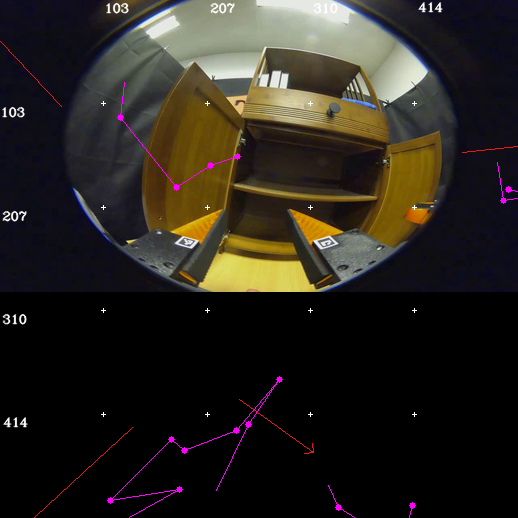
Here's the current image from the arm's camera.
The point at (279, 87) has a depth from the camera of 0.507 m.
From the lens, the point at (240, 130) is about 0.381 m away.
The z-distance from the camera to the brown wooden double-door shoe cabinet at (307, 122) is 0.362 m.
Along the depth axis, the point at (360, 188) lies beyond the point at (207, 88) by 0.234 m.
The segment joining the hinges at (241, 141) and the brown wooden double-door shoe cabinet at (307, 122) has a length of 0.211 m.
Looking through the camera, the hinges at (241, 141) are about 0.387 m away.
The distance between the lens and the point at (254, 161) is 0.706 m.
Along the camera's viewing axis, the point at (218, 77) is 1.236 m out.
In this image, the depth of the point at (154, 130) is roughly 0.118 m.
